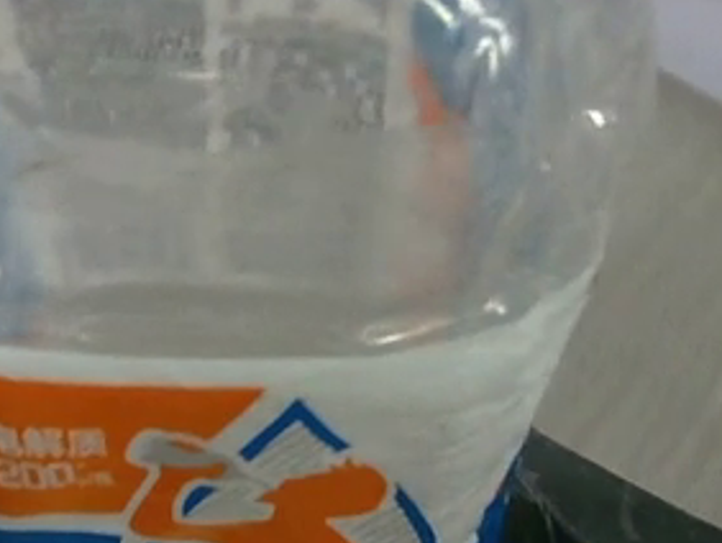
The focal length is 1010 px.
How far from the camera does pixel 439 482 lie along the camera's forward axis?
7.9 centimetres

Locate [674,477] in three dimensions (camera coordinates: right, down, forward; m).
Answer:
(0.153, 0.101, 0.515)

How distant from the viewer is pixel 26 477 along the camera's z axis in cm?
7.4

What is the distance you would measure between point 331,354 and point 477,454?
0.02 meters

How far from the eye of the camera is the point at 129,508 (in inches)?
3.03

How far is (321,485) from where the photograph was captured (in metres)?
0.08

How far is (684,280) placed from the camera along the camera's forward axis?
0.61 m

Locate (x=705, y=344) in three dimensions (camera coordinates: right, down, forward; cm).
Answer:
(19.0, 4.1, 58.5)

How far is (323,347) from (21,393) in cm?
2.2

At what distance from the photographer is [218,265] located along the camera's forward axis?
0.07 meters

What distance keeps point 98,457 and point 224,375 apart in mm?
13

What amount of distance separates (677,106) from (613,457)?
320mm

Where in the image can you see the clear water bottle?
[218,280]

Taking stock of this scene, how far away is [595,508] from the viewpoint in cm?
8.5

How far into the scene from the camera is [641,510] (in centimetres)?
8.6
